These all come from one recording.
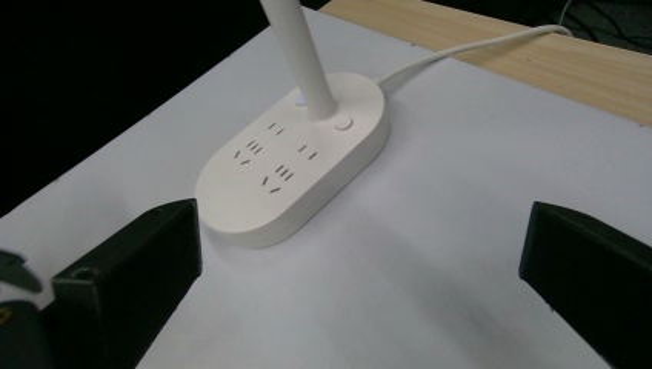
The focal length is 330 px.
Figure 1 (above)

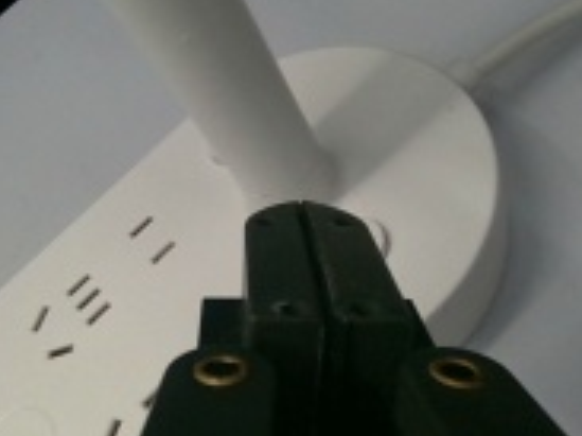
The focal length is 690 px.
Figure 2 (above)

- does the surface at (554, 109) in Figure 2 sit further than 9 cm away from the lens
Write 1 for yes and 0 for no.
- 1
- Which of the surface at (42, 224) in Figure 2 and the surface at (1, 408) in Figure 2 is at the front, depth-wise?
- The surface at (1, 408) in Figure 2
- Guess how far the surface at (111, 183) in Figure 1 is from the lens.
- 35.9 cm
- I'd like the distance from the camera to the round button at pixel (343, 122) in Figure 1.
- 26.1 cm
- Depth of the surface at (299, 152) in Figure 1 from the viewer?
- 26.0 cm
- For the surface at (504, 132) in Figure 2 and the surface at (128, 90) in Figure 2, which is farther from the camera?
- The surface at (128, 90) in Figure 2
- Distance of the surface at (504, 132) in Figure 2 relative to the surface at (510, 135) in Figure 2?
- 0.2 cm
